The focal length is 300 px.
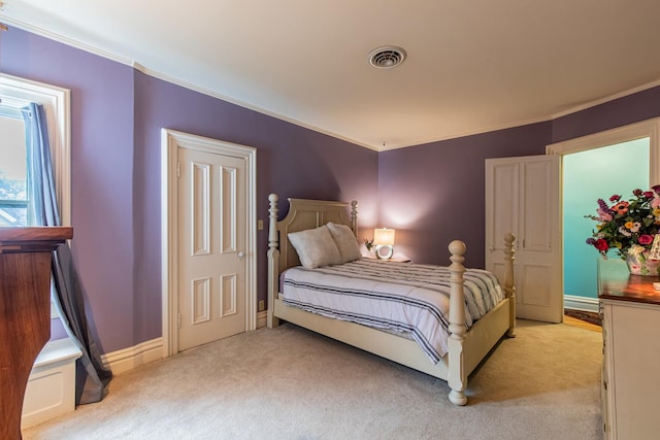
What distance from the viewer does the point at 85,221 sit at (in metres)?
2.14

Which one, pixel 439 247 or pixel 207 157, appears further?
pixel 439 247

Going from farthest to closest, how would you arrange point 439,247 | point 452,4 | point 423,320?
point 439,247 → point 423,320 → point 452,4

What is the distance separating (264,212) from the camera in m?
3.32

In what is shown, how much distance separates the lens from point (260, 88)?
9.30 feet

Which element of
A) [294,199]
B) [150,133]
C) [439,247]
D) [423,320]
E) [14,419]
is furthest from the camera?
[439,247]

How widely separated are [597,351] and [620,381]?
191cm

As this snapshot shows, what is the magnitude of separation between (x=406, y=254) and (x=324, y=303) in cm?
240

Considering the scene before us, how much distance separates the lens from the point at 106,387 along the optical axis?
208 cm

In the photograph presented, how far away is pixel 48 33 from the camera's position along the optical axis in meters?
1.99

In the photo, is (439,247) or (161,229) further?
(439,247)

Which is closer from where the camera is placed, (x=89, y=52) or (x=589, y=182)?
(x=89, y=52)

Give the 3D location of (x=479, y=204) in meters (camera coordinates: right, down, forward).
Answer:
(2.01, -0.21, 4.04)

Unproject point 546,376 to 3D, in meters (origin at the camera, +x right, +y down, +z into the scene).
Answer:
(1.63, 1.18, 2.25)

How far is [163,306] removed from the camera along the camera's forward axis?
8.40 feet

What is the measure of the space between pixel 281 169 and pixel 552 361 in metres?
3.18

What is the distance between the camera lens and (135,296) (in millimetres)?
2406

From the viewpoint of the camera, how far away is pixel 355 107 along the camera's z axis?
3.29 metres

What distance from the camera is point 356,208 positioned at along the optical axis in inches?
175

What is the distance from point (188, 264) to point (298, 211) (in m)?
1.35

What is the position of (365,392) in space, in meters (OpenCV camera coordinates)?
(0.25, 1.20, 2.07)

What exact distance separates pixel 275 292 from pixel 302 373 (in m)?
1.10

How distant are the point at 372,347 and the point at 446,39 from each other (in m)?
2.32
